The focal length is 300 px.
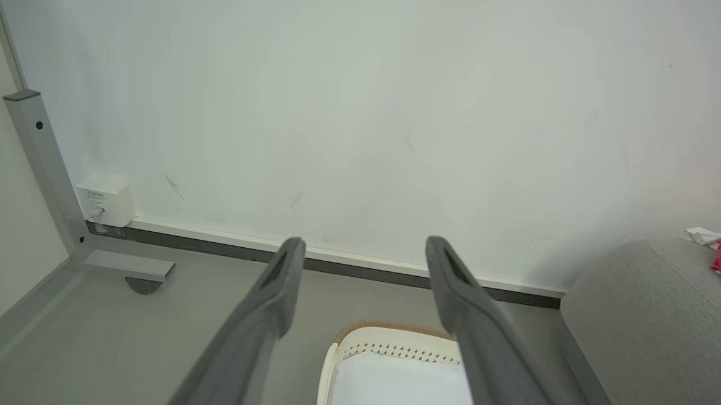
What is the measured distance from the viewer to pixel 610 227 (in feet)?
2.240

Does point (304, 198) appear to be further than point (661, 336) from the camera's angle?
Yes

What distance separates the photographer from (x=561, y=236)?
0.699m

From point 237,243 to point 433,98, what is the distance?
1.763 feet

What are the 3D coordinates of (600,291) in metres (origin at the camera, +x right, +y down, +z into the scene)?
(0.467, 0.173, 0.566)

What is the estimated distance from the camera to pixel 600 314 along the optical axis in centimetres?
55.0

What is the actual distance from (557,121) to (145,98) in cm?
77.4

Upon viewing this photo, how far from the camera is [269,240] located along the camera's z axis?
0.723m

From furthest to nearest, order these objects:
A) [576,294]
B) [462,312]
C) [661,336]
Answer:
[576,294]
[661,336]
[462,312]

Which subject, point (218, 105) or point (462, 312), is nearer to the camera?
point (462, 312)

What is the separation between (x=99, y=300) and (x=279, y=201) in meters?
0.412

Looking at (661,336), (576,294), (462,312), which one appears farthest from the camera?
(576,294)

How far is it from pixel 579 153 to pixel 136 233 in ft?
3.257

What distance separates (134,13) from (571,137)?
809 millimetres

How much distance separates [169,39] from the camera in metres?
0.515

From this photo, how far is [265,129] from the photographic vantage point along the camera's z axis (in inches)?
23.26

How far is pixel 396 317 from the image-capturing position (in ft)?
2.245

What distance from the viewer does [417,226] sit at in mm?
695

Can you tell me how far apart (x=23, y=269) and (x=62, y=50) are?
0.392 metres

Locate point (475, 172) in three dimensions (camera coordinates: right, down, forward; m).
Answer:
(0.235, -0.060, 0.625)

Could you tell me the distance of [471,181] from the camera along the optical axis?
25.01 inches

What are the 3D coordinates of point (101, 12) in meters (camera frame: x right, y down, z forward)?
(-0.433, -0.321, 0.495)

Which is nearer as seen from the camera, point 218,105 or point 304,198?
point 218,105
